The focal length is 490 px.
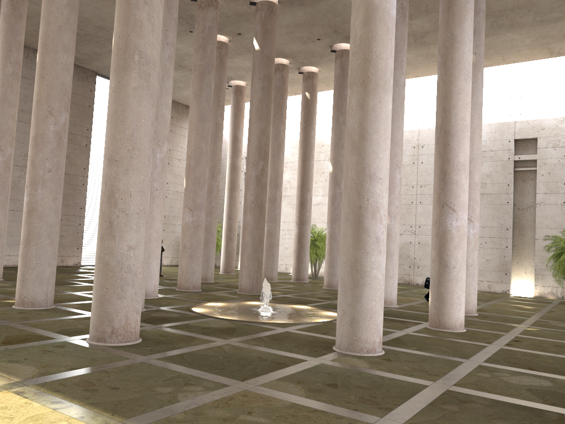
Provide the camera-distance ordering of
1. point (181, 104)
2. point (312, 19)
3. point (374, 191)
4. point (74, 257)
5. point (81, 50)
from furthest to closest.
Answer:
point (181, 104), point (74, 257), point (81, 50), point (312, 19), point (374, 191)

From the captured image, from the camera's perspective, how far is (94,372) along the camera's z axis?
624 centimetres

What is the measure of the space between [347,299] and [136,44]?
5545mm

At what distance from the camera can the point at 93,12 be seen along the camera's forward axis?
19461 mm

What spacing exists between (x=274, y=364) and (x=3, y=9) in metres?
16.5

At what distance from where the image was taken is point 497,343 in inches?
389

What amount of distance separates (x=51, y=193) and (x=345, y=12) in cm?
1253

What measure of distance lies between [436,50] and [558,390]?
57.9ft

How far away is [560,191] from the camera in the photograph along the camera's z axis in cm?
2209

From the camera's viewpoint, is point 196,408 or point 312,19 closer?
point 196,408

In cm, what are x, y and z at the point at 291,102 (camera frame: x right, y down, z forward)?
(54, -691, 3103)

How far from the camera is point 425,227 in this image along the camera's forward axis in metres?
25.4

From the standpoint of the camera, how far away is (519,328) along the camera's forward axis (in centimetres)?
1212

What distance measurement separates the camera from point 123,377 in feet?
20.0

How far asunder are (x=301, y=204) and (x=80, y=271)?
34.9ft

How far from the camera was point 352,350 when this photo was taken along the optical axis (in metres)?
8.15

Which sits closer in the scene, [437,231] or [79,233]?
[437,231]

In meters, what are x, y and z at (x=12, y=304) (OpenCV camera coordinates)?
(-6.33, 2.17, 11.49)

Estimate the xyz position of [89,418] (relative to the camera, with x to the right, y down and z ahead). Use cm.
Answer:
(-184, 197, 467)

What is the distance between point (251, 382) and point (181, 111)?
27745 millimetres

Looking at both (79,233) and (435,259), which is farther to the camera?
(79,233)

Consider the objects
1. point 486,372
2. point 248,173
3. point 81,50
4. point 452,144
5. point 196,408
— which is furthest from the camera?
point 81,50

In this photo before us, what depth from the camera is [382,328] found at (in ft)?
27.4
